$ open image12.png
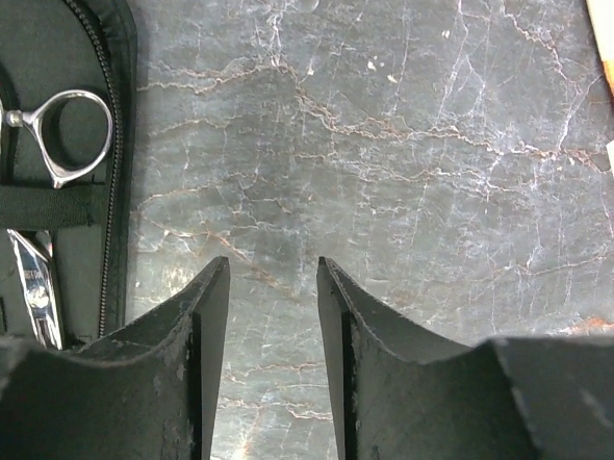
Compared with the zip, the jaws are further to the right in the image.
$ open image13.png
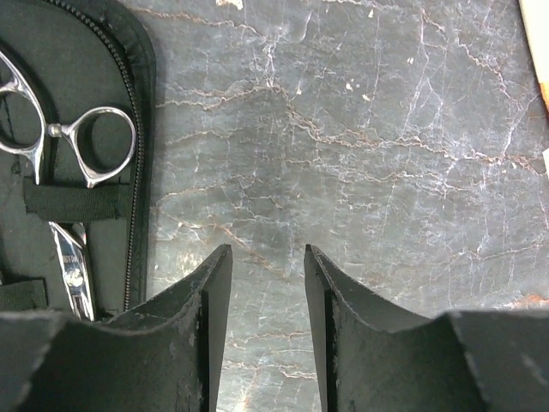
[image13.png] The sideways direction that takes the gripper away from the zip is right.
